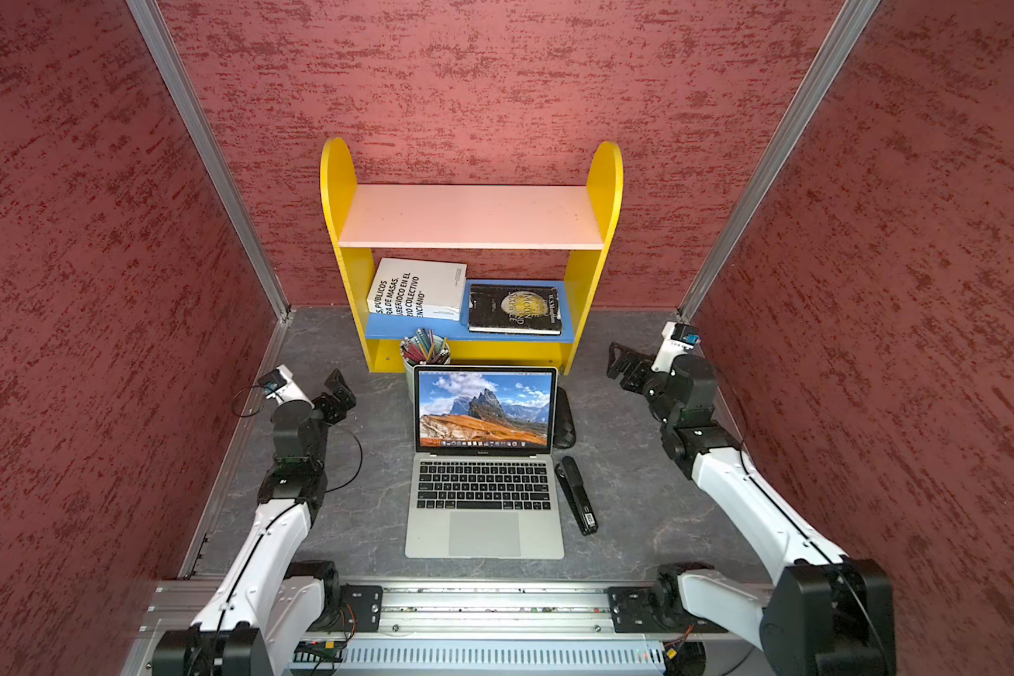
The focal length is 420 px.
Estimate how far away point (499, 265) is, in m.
1.152
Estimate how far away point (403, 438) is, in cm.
97.3
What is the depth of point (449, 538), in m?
0.824
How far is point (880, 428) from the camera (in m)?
0.690
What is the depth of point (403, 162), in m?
0.926
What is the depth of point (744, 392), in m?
1.034
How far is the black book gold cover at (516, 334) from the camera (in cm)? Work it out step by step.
Physical span: about 20.9 cm
Edge pixels: (470, 334), (561, 333)
Apparent span = sqrt((561 - 470)^2 + (334 - 333)^2) = 91 px
Distance from the camera = focal length * physical span / apparent span = 420 * 20.9 / 91 = 96.5 cm
